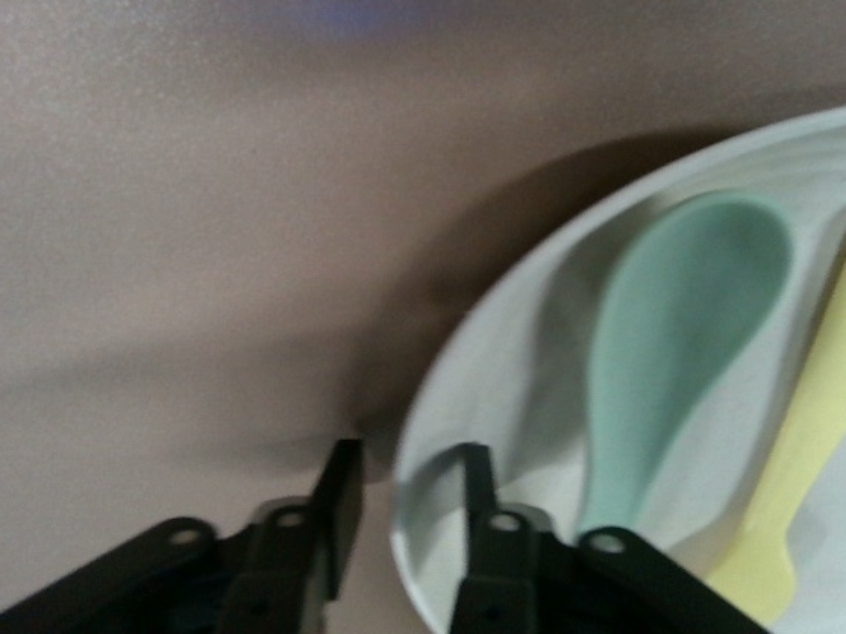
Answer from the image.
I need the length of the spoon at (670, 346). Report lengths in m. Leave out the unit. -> 0.073
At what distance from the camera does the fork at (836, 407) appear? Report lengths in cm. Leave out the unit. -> 14.9
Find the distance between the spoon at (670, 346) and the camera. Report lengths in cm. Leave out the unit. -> 13.8
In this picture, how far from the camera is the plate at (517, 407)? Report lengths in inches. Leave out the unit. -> 5.7
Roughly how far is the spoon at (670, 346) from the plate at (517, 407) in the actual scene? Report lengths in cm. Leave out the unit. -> 3.9
